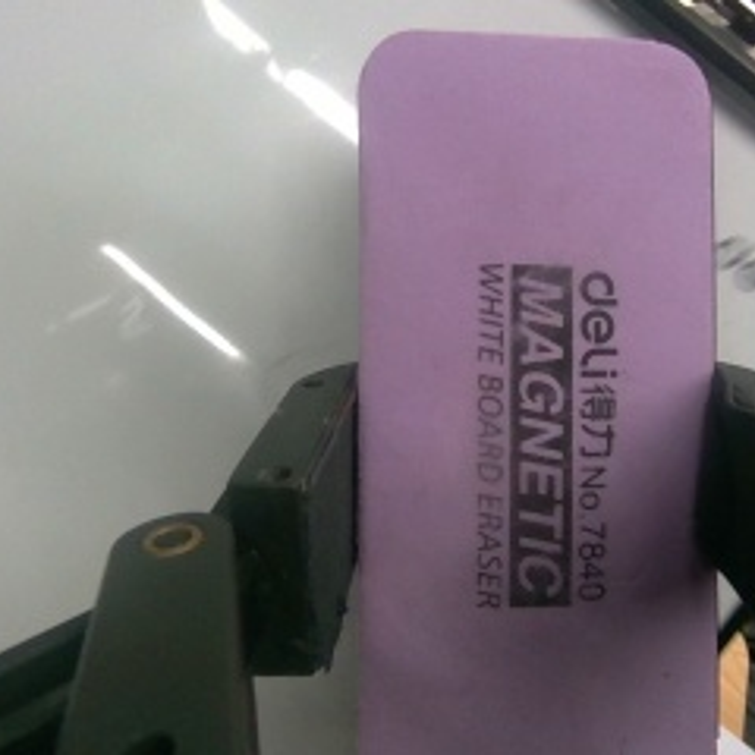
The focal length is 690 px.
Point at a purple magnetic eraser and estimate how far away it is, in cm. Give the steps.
Position in the image: (539, 611)
Edge pixels: (360, 393), (706, 393)
Apparent size = 706 - 360 = 346 px
True size ≈ 4.4 cm
Depth = focal length * true size / apparent size = 690 * 4.4 / 346 = 8.8 cm
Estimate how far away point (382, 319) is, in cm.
8.6
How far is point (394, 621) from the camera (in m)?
0.088
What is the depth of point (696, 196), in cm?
8.7
